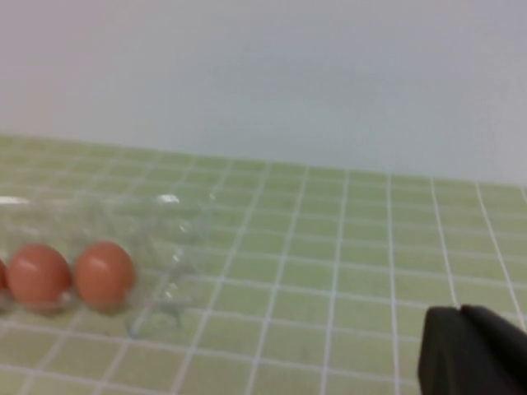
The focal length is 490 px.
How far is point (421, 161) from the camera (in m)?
0.556
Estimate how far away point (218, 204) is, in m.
0.512
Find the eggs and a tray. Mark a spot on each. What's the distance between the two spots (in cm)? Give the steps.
Eggs: pixel (38, 275), depth ≈ 36.0 cm
Tray: pixel (177, 247), depth ≈ 45.2 cm
Difference across the image ≈ 8.6 cm
Depth difference = 45.2 − 36.0 = 9.2 cm
Total distance = √(difference across the image² + depth difference²) = √(8.6² + 9.2²) = 12.6 cm
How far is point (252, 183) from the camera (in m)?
0.547
